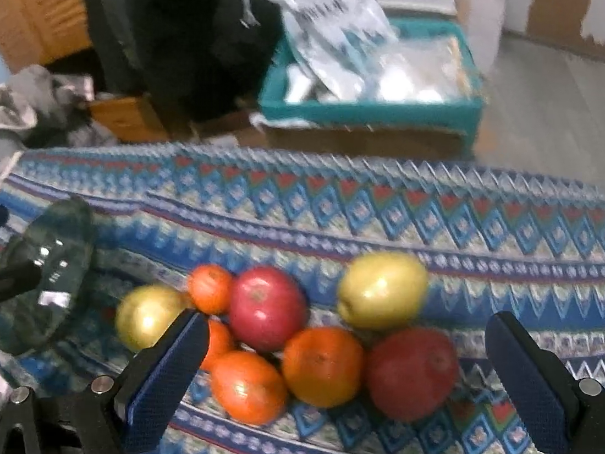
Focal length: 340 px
### For a two-finger grasp, how wide is the green pear located at x=381, y=289?
I'd put it at 73 mm.

### How far from the camera would you say the green pear located at x=381, y=289 is?
About 259 mm.

### Quick check: how far is the green pear located at x=381, y=289 from the dark red apple located at x=268, y=306?
My estimate is 91 mm.

